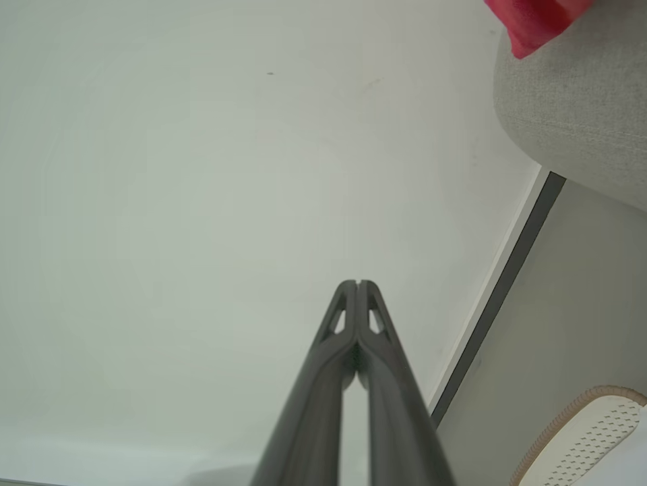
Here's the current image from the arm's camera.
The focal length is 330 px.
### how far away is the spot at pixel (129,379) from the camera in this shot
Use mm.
Around 854 millimetres.

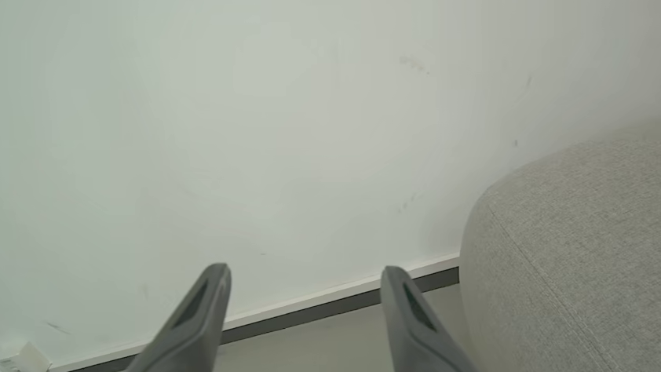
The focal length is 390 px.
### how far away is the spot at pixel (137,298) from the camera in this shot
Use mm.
Around 783 millimetres.

